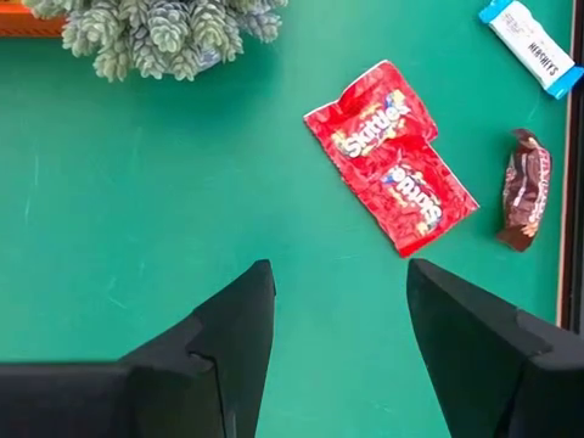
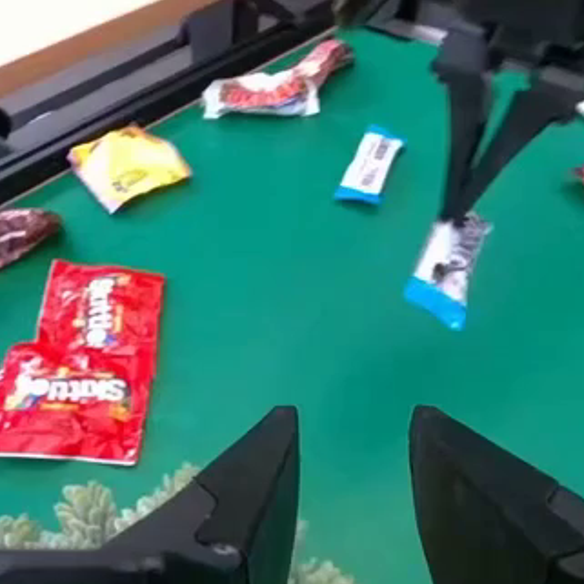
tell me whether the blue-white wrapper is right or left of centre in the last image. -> Right
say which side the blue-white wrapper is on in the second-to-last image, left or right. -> Right
